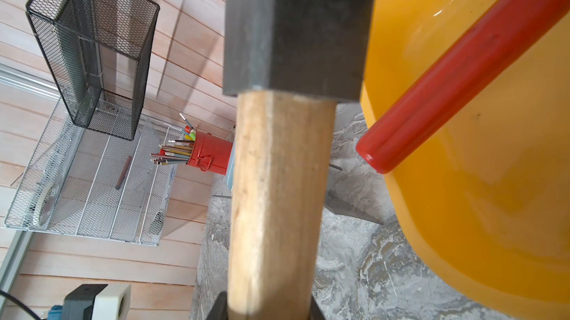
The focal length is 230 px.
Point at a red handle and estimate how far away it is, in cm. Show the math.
Location: (468, 71)
Edge pixels: (458, 40), (494, 78)
Span in pixels = √((494 − 458)² + (78 − 40)²) = 52 px
Physical span ≈ 2.4 cm
Depth = focal length × physical span / span in pixels = 230 × 2.4 / 52 = 10.6 cm
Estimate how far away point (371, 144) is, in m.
0.137
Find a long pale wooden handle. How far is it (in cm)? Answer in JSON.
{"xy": [274, 201], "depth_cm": 5.9}
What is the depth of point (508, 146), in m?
0.153
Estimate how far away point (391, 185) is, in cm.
14.2
